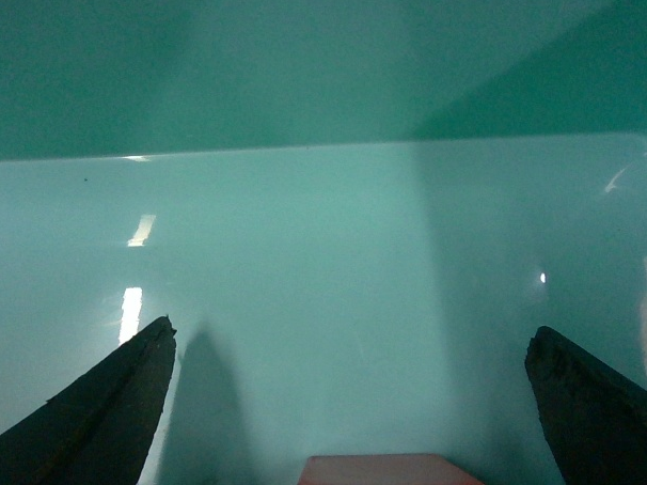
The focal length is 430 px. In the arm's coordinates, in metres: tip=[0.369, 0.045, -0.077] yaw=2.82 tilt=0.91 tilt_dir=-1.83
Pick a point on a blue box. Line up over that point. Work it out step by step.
Blue box: at (305, 68)
Going straight down, the gripper lands at: (350, 339)
Gap right in the picture ≈ -0.009 m
Gap up in the picture ≈ 0.056 m
Picture right, in the arm's axes = (cos(yaw), sin(yaw)) = (cos(2.82), sin(2.82)) = (-0.949, 0.316)
Picture up, in the arm's axes = (-sin(yaw), cos(yaw)) = (-0.316, -0.949)
Move = gap right × picture right + gap up × picture up = -0.009 × (-0.949, 0.316) + 0.056 × (-0.316, -0.949) = (-0.009, -0.056) m
Target = tip + move = (0.369, 0.045) + (-0.009, -0.056) = (0.360, -0.011) m
Length of the move = √((-0.009)² + (-0.056)²) = 0.057 m
Lined up already (within 0.02 m)? 0.057 ≥ 0.02, so no
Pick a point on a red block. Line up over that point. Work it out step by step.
Red block: at (380, 468)
Going straight down, the gripper lands at: (350, 339)
Gap right in the picture ≈ 0.006 m
Gap up in the picture ≈ -0.028 m
Picture right, in the arm's axes = (cos(yaw), sin(yaw)) = (cos(2.82), sin(2.82)) = (-0.949, 0.316)
Picture up, in the arm's axes = (-sin(yaw), cos(yaw)) = (-0.316, -0.949)
Move = gap right × picture right + gap up × picture up = 0.006 × (-0.949, 0.316) + (-0.028) × (-0.316, -0.949) = (0.003, 0.028) m
Target = tip + move = (0.369, 0.045) + (0.003, 0.028) = (0.372, 0.073) m
Length of the move = √(0.003² + 0.028²) = 0.028 m
Lined up already (within 0.02 m)? 0.028 ≥ 0.02, so no
